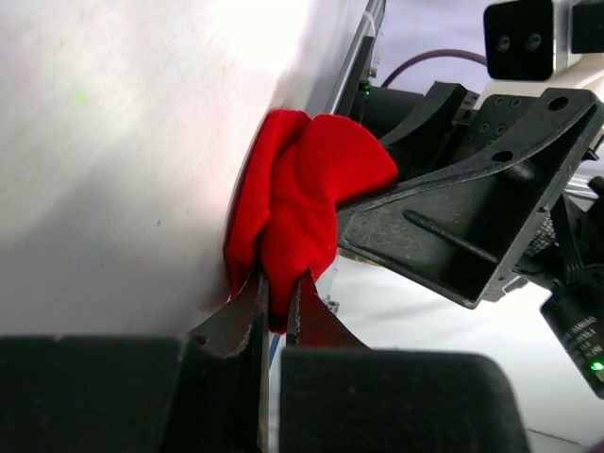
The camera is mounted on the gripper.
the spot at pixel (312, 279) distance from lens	0.12m
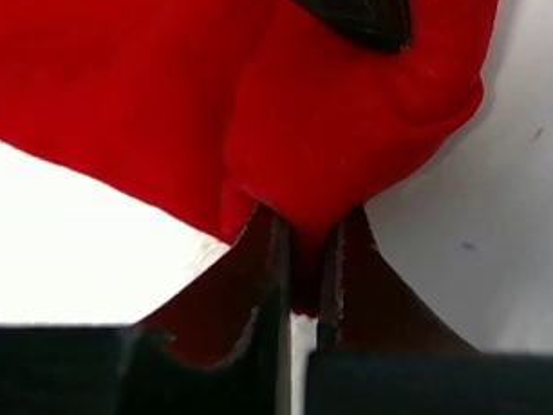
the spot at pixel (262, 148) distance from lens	0.13m
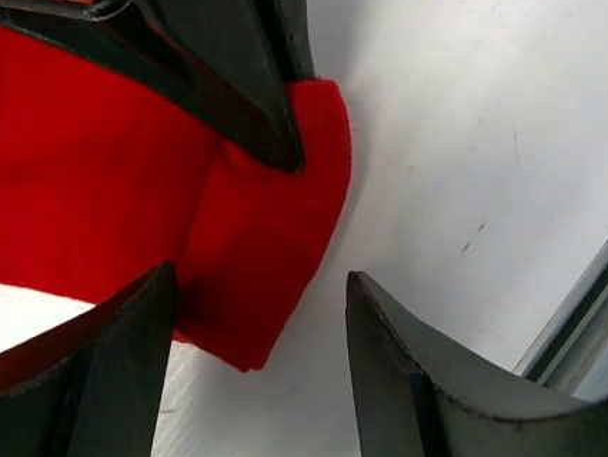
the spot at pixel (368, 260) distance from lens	0.18m
